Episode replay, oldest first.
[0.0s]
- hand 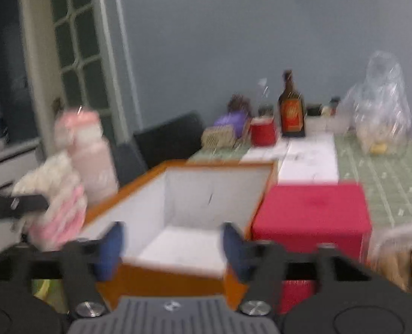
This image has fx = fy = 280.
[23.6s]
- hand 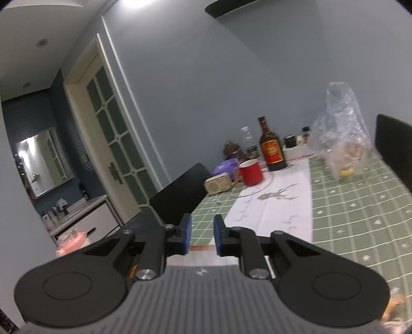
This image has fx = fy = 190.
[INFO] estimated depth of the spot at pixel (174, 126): 116.4 cm.
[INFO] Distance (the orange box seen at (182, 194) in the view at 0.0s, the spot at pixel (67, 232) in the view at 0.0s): 29.7 cm.
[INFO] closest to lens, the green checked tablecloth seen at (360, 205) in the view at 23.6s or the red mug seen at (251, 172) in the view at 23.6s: The green checked tablecloth.
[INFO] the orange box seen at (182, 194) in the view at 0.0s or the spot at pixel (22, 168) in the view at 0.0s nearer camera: The orange box seen at (182, 194) in the view at 0.0s.
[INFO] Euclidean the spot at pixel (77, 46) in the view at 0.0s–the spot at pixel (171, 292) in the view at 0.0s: 176.5 cm.
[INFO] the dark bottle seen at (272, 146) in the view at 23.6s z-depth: 78.8 cm.
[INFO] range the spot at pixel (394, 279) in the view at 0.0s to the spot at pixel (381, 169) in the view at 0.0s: 50.2 cm.
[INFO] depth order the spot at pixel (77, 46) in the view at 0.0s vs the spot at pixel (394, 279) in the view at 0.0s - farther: The spot at pixel (77, 46) in the view at 0.0s.
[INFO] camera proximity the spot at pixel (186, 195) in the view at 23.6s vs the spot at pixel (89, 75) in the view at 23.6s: The spot at pixel (186, 195) in the view at 23.6s.
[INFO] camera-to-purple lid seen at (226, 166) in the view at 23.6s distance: 86.9 cm.
